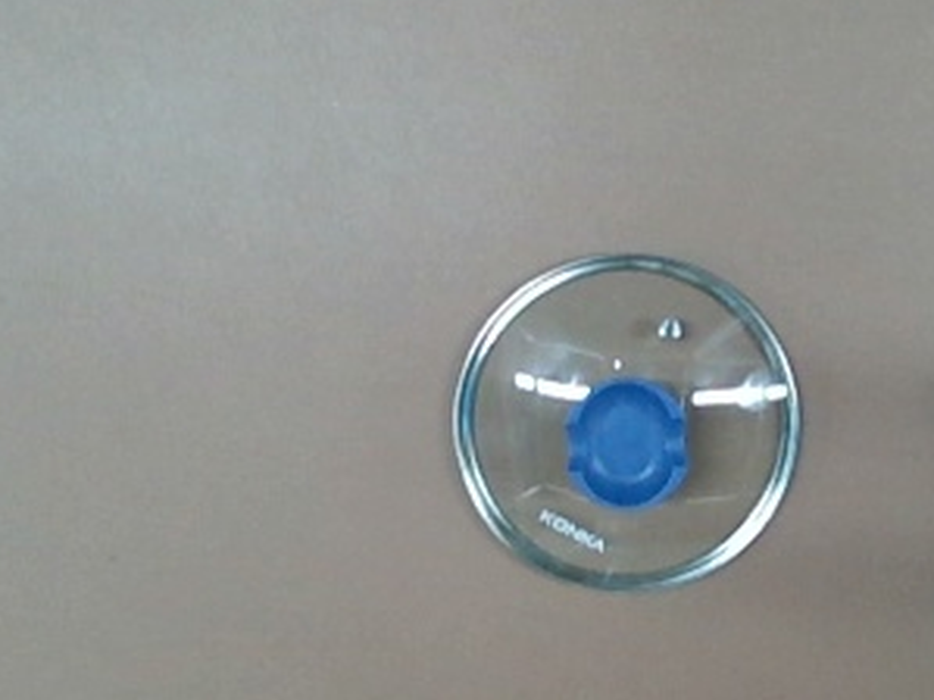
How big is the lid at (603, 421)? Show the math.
Actual size ≈ 17.3 cm
Edge pixels: (457, 421), (798, 421)
Apparent size = 798 − 457 = 341 px
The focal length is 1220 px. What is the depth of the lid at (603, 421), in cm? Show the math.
Depth = focal length × actual size / apparent size = 1220 × 17.3 / 341 = 61.9 cm
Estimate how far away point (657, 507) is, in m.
0.63
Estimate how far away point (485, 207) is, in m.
0.60
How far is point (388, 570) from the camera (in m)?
0.63
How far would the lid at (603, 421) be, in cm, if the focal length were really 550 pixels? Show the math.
Depth = focal length × actual size / apparent size = 550 × 17.3 / 341 = 27.9 cm
